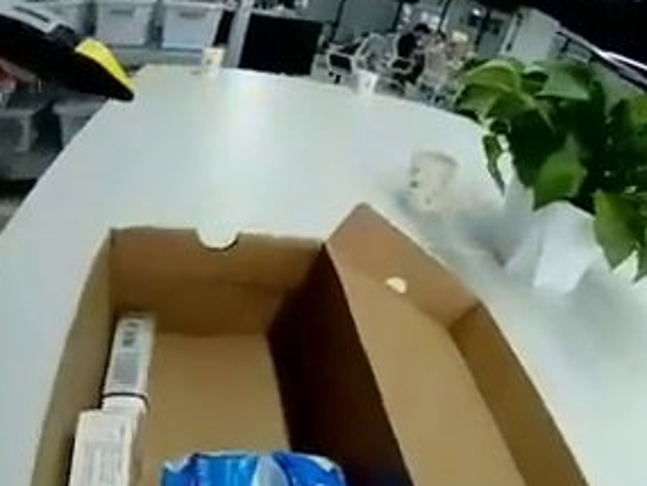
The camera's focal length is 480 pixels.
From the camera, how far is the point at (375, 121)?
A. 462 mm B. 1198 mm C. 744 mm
B. 1198 mm
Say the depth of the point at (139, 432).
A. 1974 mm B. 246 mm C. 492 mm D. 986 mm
B. 246 mm
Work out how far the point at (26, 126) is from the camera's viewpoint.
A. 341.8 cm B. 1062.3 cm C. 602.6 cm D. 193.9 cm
D. 193.9 cm
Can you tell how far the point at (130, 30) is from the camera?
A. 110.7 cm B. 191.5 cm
B. 191.5 cm
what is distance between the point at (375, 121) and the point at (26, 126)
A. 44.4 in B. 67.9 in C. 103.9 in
B. 67.9 in
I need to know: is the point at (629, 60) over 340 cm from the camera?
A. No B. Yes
B. Yes
